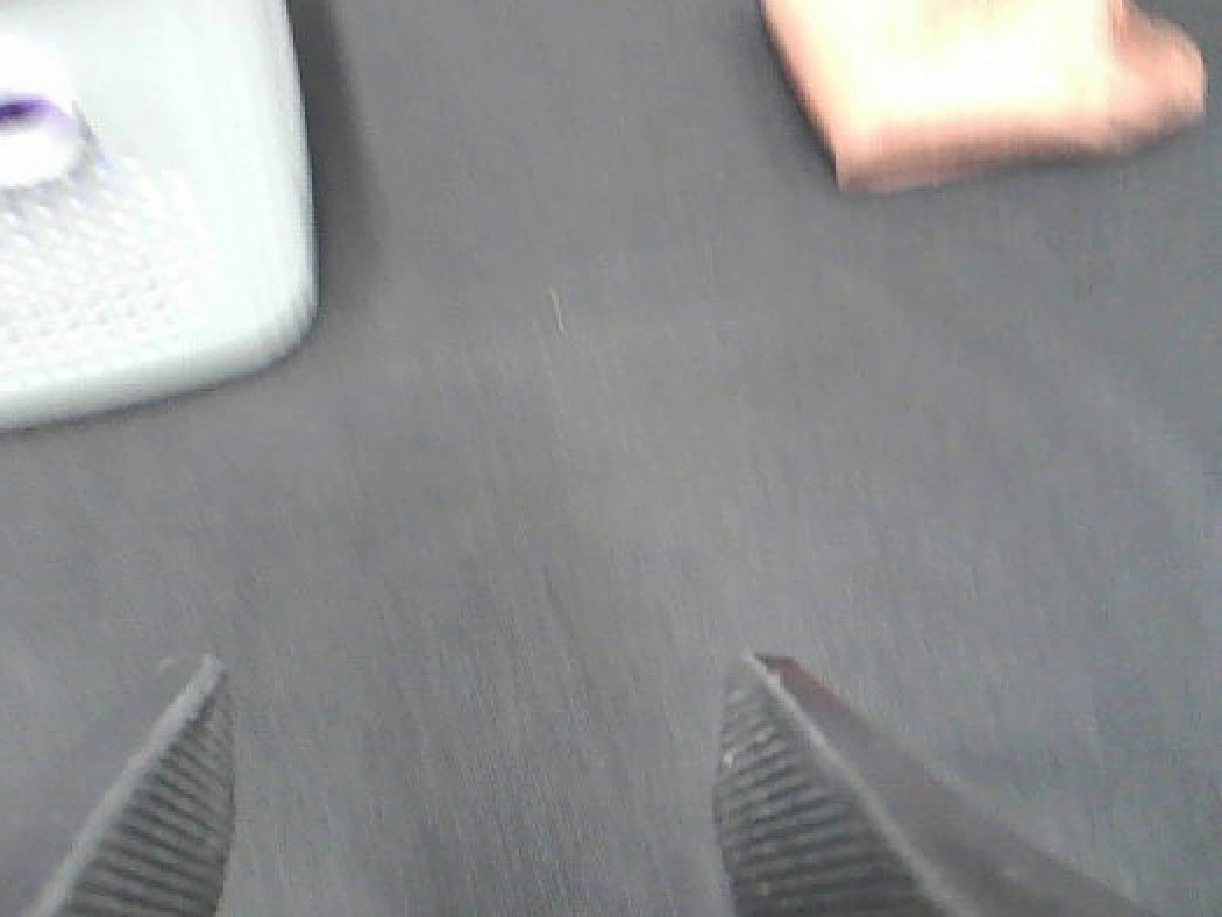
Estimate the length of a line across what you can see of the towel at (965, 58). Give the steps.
Physical size ≈ 19.0 cm
Endpoints: (785, 64), (1199, 52)
Size in the image = √((1199 − 785)² + (64 − 52)²) = 414 px
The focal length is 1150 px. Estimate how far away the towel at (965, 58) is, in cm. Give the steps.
Depth = focal length × physical size / size in the image = 1150 × 19.0 / 414 = 52.8 cm
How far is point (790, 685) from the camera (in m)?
0.108
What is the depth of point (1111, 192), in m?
0.513
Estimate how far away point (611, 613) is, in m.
0.395
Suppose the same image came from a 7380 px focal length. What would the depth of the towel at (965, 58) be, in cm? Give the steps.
Depth = focal length × physical size / size in the image = 7380 × 19.0 / 414 = 338.7 cm
